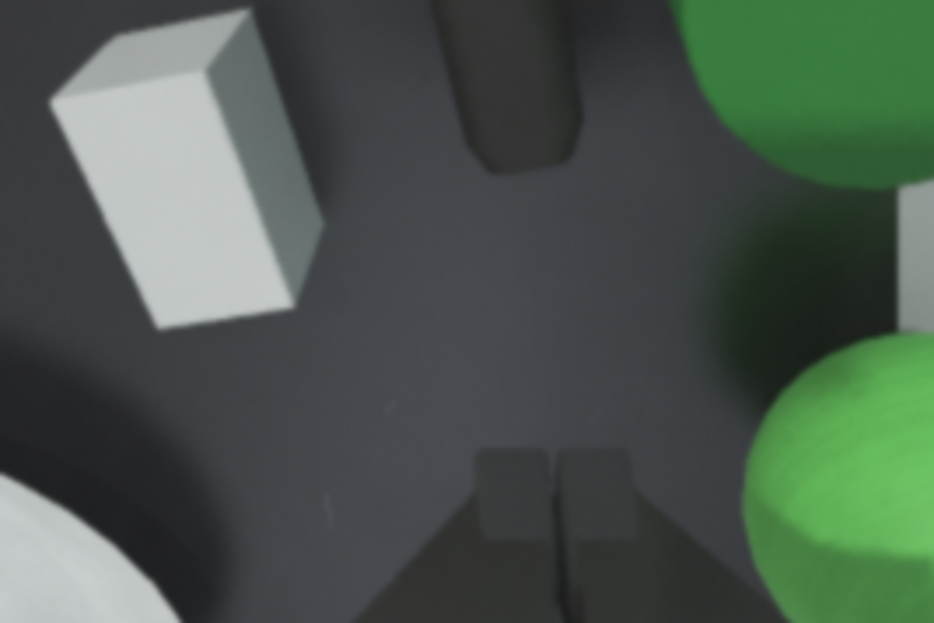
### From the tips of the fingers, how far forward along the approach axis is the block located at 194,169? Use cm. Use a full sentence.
Along where the gripper points, the separation between its tips and the block located at 194,169 is 5.3 centimetres.

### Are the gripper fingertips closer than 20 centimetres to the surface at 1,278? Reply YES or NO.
YES.

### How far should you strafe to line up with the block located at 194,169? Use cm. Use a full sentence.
Measured left/right from the fingertips, the block located at 194,169 sits 5.5 centimetres to the left.

